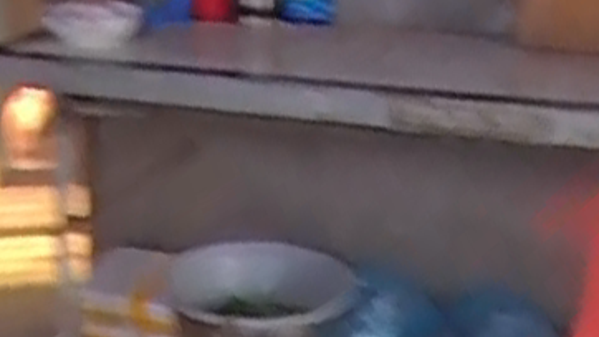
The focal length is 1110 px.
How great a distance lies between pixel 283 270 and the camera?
197.7cm

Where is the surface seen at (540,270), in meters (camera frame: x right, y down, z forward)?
(0.446, 0.188, 2.078)

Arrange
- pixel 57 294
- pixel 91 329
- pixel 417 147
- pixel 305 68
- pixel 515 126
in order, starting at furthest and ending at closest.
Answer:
1. pixel 57 294
2. pixel 91 329
3. pixel 417 147
4. pixel 305 68
5. pixel 515 126

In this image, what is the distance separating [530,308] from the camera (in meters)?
2.052

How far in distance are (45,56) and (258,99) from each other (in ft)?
1.124

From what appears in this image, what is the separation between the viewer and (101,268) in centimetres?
234.5

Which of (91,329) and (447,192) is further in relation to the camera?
(91,329)

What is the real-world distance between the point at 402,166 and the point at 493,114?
51.0 cm

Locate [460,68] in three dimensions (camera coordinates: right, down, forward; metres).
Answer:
(0.255, -0.158, 1.751)

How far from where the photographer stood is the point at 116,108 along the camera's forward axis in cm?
175.8

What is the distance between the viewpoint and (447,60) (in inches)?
69.52

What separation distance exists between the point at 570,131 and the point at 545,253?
0.608 metres

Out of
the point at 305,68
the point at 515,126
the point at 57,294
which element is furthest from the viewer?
the point at 57,294

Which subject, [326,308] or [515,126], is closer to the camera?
[515,126]

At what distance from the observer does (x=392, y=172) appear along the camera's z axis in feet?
6.546

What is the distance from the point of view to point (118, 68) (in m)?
1.745

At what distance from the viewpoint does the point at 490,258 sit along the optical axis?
6.749ft

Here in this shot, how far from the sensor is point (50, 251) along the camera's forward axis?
9.144ft

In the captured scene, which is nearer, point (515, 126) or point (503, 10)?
point (515, 126)

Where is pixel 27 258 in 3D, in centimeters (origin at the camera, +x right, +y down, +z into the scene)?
(-71.0, 23.5, 288.2)

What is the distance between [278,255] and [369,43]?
449 mm

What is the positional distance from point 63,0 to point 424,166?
72.0cm

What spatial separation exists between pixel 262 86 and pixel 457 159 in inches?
19.19
